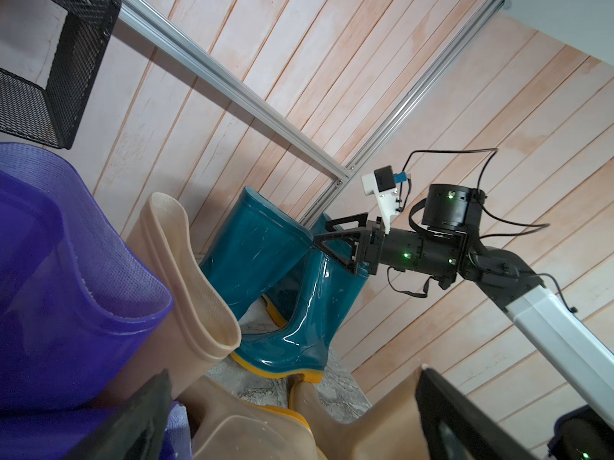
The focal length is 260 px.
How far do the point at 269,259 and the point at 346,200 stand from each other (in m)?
0.484

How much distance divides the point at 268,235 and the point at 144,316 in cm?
27.8

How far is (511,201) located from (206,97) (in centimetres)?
74.2

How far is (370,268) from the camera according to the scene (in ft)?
1.226

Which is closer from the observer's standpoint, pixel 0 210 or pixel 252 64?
pixel 0 210

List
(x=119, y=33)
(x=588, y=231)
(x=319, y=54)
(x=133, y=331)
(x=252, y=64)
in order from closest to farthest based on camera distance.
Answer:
(x=133, y=331) < (x=119, y=33) < (x=252, y=64) < (x=319, y=54) < (x=588, y=231)

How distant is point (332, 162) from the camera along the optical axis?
29.04 inches

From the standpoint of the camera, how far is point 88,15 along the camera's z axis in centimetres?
18.2

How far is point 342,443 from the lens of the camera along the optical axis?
418mm

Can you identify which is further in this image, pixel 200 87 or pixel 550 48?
pixel 550 48

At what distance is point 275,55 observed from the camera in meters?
0.465

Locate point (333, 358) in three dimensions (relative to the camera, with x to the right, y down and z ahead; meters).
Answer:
(0.073, 0.345, 0.736)

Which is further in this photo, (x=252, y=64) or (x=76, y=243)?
(x=252, y=64)

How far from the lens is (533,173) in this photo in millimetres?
663

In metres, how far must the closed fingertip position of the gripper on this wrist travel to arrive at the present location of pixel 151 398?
0.047

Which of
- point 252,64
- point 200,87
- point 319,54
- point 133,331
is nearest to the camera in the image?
point 133,331

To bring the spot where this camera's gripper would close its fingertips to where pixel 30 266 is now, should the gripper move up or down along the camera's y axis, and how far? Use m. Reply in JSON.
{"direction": "up", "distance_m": 0.030}

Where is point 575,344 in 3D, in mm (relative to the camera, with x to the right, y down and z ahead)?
(322, 129, 324)

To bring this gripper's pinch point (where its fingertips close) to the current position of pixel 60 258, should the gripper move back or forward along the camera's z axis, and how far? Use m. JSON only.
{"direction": "forward", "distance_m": 0.054}

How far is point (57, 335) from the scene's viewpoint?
150 millimetres

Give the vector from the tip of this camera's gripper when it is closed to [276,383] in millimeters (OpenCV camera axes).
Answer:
(-60, 246, 431)

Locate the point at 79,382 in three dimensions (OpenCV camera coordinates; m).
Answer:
(-0.154, 0.096, 0.164)

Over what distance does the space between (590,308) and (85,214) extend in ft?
2.978

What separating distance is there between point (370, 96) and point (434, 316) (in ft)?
1.940

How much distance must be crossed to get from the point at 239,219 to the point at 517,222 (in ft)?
2.249

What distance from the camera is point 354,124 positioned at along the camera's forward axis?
740 millimetres

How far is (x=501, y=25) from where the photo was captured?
70.9cm
